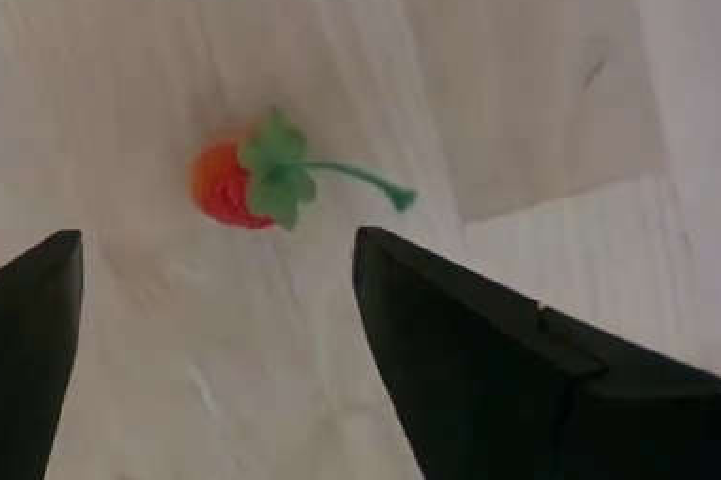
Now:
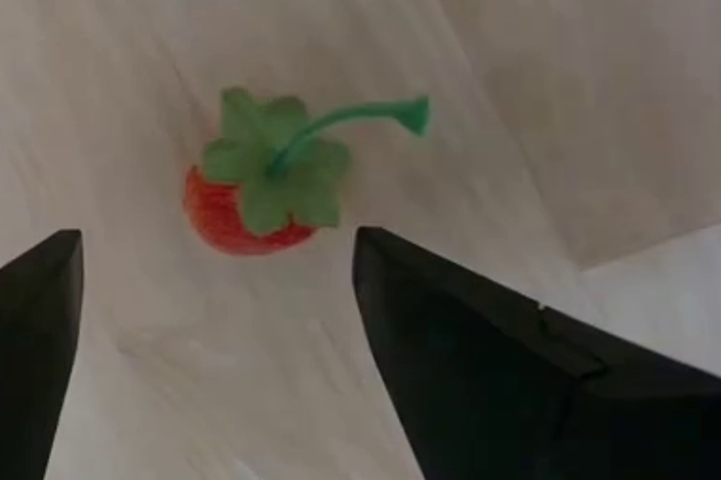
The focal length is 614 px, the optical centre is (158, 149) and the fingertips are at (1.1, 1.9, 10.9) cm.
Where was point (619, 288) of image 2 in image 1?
[487, 239]
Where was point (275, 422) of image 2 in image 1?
[226, 331]
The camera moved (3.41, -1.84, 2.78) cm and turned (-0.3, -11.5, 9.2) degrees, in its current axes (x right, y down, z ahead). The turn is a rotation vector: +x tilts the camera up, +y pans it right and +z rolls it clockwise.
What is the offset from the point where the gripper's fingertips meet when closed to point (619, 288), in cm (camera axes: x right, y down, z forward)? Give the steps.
Match in image 1: (487, 239)
Lens distortion: small
Corrected for the turn = (487, 239) rotated by (0.3, 11.5, -9.2) degrees = (679, 176)
Parallax in y = 176 − 288 = -112 px
Pixels from centre = 176 − 149 = 27 px
Depth = (focal length × move down − pixels from centre × move ahead) / parallax = (614 × (-1.84) − 27 × 2.78) / (-112) = (-1129.76 − 75.06) / (-112) = -1204.82 / (-112) = 10.8 cm
Right of the camera = (x − centre x) × depth / focal length = (619 − 158) × 10.8 / 614 = 8.1 cm
Down from the camera = (y − centre y) × depth / focal length = (288 − 149) × 10.8 / 614 = 2.4 cm
From the fingertips = (right, down, depth) − fingertips = (8.1, 2.4, 10.8) − (1.1, 1.9, 10.9) = (7.0, 0.5, -0.1) cm
Between the fingers? no
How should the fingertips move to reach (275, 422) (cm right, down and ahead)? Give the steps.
Match in image 1: (226, 331)
Lens distortion: small
Corrected for the turn = (226, 331) rotated by (0.3, 11.5, -9.2) degrees = (385, 312)
Parallax in x = 385 − 275 = 110 px
Pixels from centre = 385 − 158 = 227 px
Depth = (focal length × move right − pixels from centre × move ahead) / parallax = (614 × 3.41 − 227 × 2.78) / 110 = (2093.74 − 631.06) / 110 = 1462.68 / 110 = 13.3 cm
Right of the camera = (x − centre x) × depth / focal length = (275 − 158) × 13.3 / 614 = 2.5 cm
Down from the camera = (y − centre y) × depth / focal length = (422 − 149) × 13.3 / 614 = 5.9 cm
From the fingertips = (right, down, depth) − fingertips = (2.5, 5.9, 13.3) − (1.1, 1.9, 10.9) = (1.4, 4.0, 2.4) cm
Between the fingers? no
